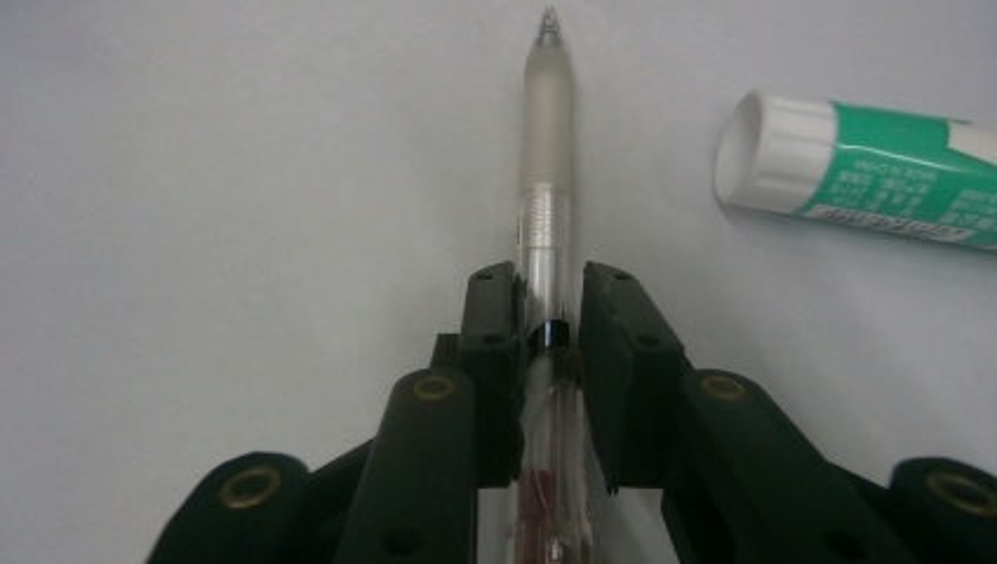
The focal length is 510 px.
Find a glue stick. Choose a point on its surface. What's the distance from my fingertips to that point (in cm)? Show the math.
Where the fingertips would meet: pixel (538, 311), depth ≈ 11.2 cm
Glue stick: pixel (887, 170), depth ≈ 10.1 cm
Ahead = object depth − fingertip depth = 10.1 − 11.2 = -1.1 cm
Right of the fingertips ≈ 6.9 cm
Down from the fingertips ≈ -2.9 cm
Total distance = √(ahead² + right² + down²) = √((-1.1)² + 6.9² + (-2.9)²) = 7.6 cm
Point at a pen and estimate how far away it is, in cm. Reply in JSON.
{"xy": [551, 494], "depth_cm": 7.9}
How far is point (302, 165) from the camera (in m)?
0.123
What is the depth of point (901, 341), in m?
0.113
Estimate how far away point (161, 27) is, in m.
0.135
